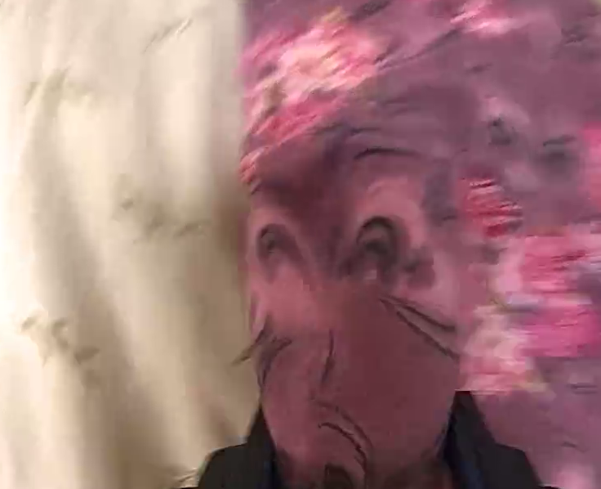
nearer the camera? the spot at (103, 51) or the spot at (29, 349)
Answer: The spot at (29, 349)
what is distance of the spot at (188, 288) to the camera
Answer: ~126 mm
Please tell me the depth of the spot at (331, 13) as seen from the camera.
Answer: ~123 mm
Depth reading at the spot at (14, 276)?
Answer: ~111 mm
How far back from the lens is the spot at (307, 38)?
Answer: ~122 mm
